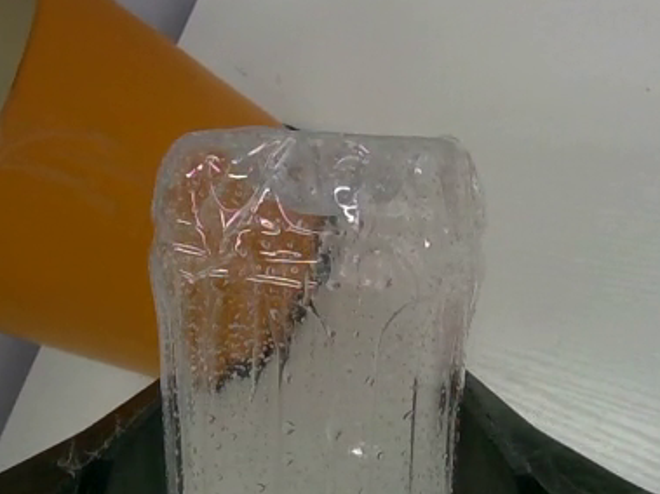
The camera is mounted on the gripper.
What's the distance to point (415, 72) from the camera position, in millimetres?
Answer:
517
Checking: how far is point (94, 293) from my camera right now, in millimetres?
Answer:
390
As seen in the photo, which lies farther from the camera: point (194, 122) or point (265, 47)?
Answer:
point (265, 47)
Distance of point (28, 200) from the lens, in millimetres?
Answer:
342
does the camera sit more than 60 millimetres from point (491, 454)
(Y/N)
Answer:
Y
What distance is point (121, 211) from the camera at, in millimetres?
Answer:
374
Measure how far point (415, 72) and point (194, 122) are from each other. (Unit: millimetres)
Answer:
188
